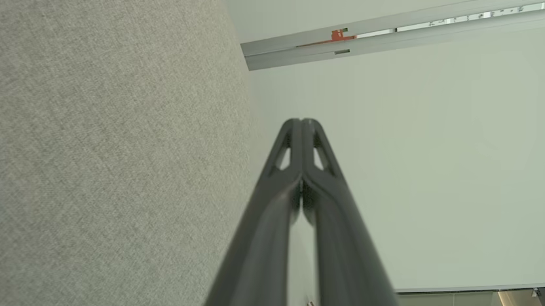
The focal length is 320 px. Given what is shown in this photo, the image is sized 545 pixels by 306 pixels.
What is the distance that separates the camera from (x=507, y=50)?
642 millimetres

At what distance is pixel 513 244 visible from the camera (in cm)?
100.0

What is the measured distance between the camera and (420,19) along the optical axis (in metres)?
0.64

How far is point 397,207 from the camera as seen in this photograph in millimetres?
983

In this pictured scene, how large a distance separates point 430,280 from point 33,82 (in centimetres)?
133.6

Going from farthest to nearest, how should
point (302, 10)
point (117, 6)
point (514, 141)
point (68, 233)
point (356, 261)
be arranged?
point (514, 141), point (302, 10), point (117, 6), point (68, 233), point (356, 261)

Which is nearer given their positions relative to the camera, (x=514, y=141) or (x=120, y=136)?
(x=120, y=136)

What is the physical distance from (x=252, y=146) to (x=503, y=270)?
1.13 metres

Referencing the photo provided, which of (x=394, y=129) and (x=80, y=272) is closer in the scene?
(x=80, y=272)

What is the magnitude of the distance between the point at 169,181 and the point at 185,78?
0.291ft

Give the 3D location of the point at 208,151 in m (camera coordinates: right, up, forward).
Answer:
(-0.058, 0.002, 0.301)

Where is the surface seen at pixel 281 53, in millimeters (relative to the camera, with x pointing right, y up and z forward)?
(25, 239, 742)

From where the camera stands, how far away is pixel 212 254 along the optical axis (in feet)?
0.98

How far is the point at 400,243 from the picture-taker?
108.2 centimetres

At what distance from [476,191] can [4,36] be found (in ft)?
3.45

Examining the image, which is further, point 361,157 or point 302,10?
point 361,157

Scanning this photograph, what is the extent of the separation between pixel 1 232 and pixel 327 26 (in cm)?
67.4

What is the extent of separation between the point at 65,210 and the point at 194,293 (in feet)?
0.44

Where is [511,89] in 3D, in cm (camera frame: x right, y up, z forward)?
(56.4, 14.7, 69.4)

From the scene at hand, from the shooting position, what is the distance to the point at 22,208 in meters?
0.15

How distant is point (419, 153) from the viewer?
2.787 ft

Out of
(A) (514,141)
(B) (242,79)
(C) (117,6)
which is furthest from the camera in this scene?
(A) (514,141)

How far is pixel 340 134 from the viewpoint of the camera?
85.0 centimetres
